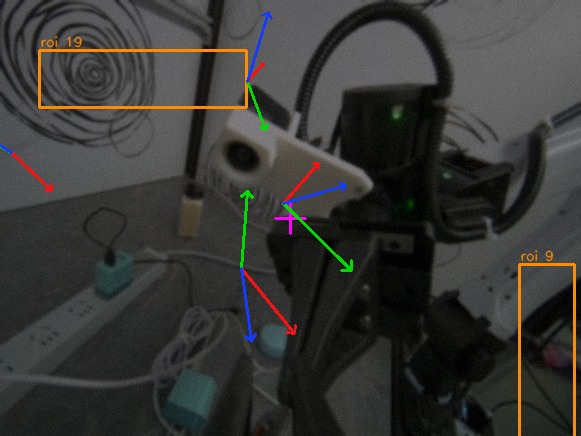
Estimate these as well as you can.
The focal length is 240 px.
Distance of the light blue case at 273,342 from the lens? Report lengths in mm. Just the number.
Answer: 351
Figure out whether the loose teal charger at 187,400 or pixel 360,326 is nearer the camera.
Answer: pixel 360,326
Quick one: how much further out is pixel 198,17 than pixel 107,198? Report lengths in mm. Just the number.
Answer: 84
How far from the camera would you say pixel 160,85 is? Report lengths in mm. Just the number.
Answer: 626
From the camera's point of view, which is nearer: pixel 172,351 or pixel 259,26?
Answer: pixel 172,351
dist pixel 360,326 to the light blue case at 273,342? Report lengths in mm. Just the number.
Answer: 243
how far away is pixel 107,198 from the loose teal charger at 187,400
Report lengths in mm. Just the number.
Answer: 492
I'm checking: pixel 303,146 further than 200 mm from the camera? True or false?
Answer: False
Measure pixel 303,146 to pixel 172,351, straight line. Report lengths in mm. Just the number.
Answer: 286
